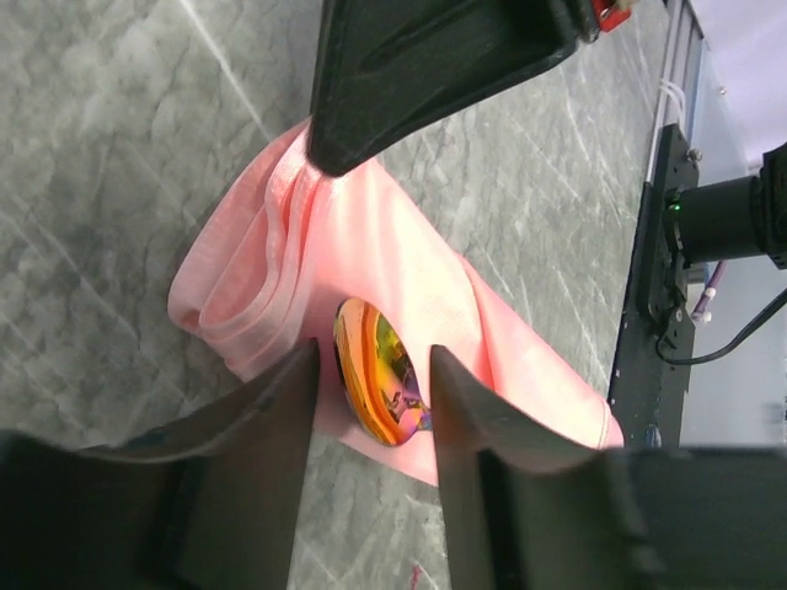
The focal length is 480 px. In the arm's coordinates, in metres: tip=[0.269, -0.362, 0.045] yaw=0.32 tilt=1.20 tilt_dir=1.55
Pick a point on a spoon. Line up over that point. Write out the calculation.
Spoon: at (375, 368)
Going straight down, the gripper lands at: (369, 355)
Gap right in the image ≈ 0.004 m
Gap up in the image ≈ -0.004 m
Image right, in the arm's axes = (cos(yaw), sin(yaw)) = (cos(0.32), sin(0.32)) = (0.949, 0.315)
Image up, in the arm's axes = (-sin(yaw), cos(yaw)) = (-0.315, 0.949)
Move = gap right × image right + gap up × image up = 0.004 × (0.949, 0.315) + (-0.004) × (-0.315, 0.949) = (0.005, -0.003) m
Target = tip + move = (0.269, -0.362) + (0.005, -0.003) = (0.274, -0.365) m
Length of the move = √(0.005² + (-0.003)²) = 0.006 m
Already lined up (within 0.02 m)? 0.006 < 0.02, so yes
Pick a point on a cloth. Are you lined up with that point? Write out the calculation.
Cloth: at (299, 240)
Going straight down, the gripper lands at: (369, 355)
Gap right in the image ≈ -0.028 m
Gap up in the image ≈ 0.030 m
Image right, in the arm's axes = (cos(yaw), sin(yaw)) = (cos(0.32), sin(0.32)) = (0.949, 0.315)
Image up, in the arm's axes = (-sin(yaw), cos(yaw)) = (-0.315, 0.949)
Move = gap right × image right + gap up × image up = -0.028 × (0.949, 0.315) + 0.030 × (-0.315, 0.949) = (-0.036, 0.020) m
Target = tip + move = (0.269, -0.362) + (-0.036, 0.020) = (0.233, -0.342) m
Length of the move = √((-0.036)² + 0.020²) = 0.041 m
Lined up (within 0.02 m)? 0.041 ≥ 0.02, so no
